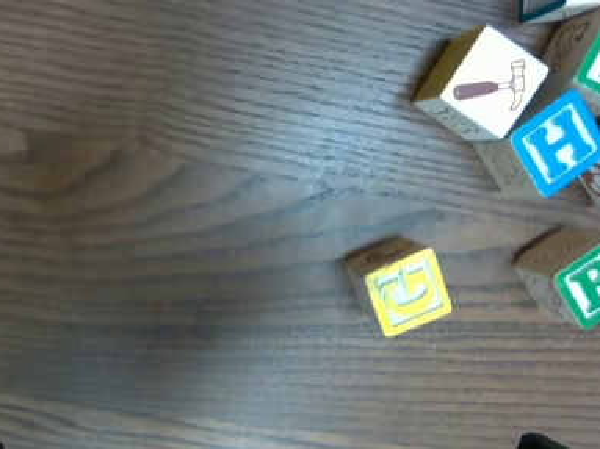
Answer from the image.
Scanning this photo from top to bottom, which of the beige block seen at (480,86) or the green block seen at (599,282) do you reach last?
The green block.

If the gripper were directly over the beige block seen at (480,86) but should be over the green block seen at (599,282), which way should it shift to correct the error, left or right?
Right.

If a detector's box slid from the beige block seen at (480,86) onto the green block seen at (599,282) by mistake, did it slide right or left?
Right.

